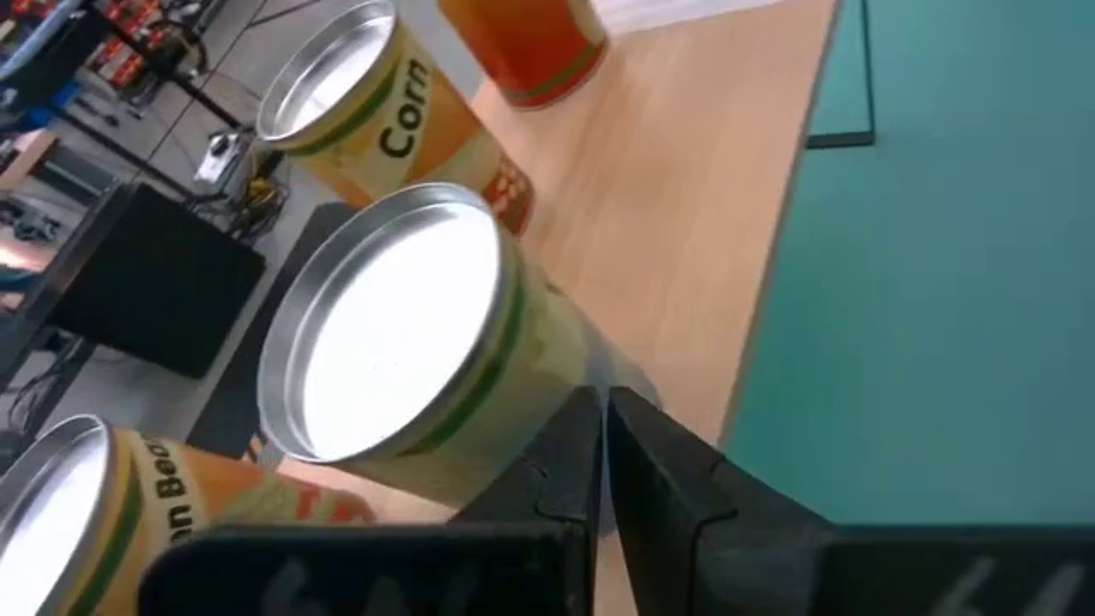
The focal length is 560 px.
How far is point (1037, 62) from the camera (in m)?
0.324
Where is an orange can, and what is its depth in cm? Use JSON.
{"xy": [538, 40], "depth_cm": 26.5}
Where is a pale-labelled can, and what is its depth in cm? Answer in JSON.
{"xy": [366, 113], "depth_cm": 18.7}
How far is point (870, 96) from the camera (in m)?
0.365
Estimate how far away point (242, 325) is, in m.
2.283
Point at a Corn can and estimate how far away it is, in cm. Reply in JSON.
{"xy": [432, 351], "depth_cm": 10.7}
